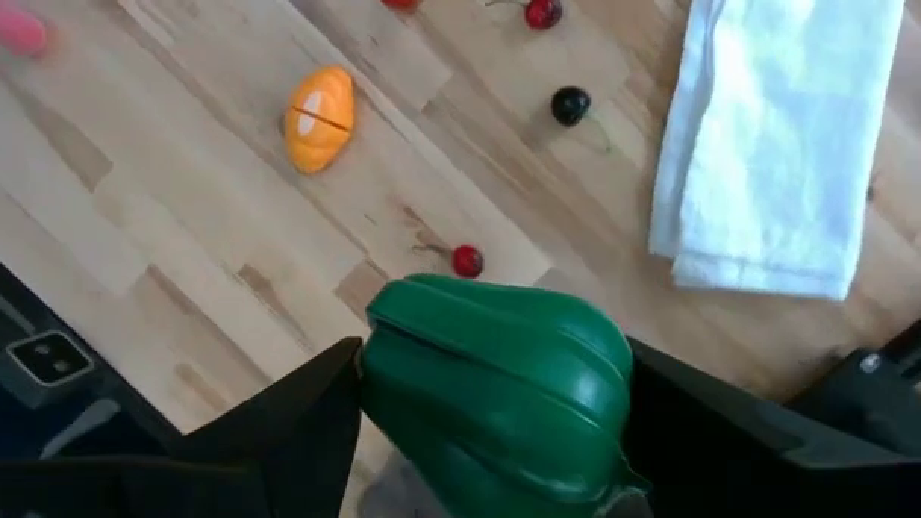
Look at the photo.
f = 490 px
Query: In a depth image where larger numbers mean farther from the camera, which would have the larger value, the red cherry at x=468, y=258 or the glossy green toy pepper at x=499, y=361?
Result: the red cherry
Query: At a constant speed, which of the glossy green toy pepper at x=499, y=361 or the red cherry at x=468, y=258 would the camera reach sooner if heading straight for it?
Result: the glossy green toy pepper
